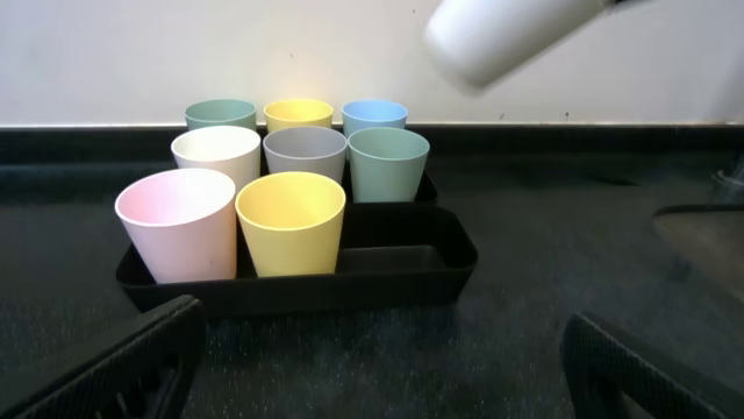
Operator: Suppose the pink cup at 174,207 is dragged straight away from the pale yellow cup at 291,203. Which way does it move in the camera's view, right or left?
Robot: left
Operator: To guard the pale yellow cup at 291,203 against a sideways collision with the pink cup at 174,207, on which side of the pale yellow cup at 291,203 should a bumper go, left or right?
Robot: left
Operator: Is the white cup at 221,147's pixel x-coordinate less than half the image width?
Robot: yes
